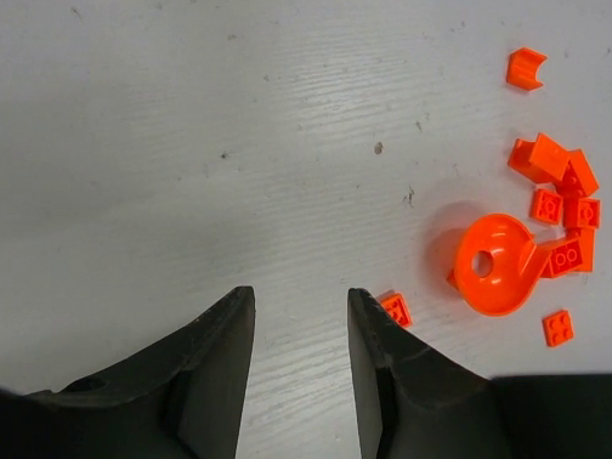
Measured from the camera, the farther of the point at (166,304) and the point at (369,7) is the point at (369,7).
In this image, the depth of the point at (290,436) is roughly 0.20 m.
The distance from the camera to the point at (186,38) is 0.19 m.
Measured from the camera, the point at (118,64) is 0.18 m away.
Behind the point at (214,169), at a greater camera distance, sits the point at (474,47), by 0.04 m.
